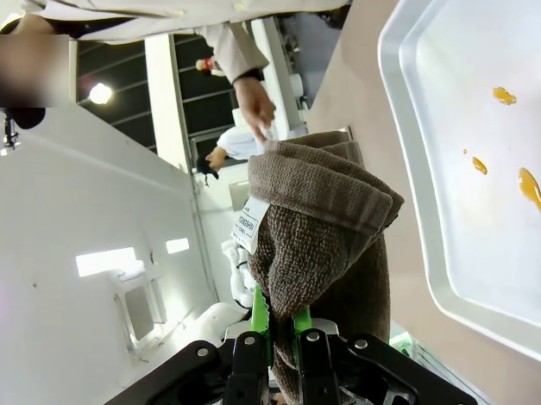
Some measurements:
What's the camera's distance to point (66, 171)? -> Roughly 7.2 ft.
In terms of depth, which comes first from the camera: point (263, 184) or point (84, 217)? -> Point (263, 184).
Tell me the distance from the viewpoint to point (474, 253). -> Roughly 1.0 ft.
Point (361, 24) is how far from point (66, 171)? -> Roughly 8.3 ft.
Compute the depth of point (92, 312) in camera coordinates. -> Roughly 6.9 ft.
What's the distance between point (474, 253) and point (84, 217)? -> Roughly 8.9 ft.
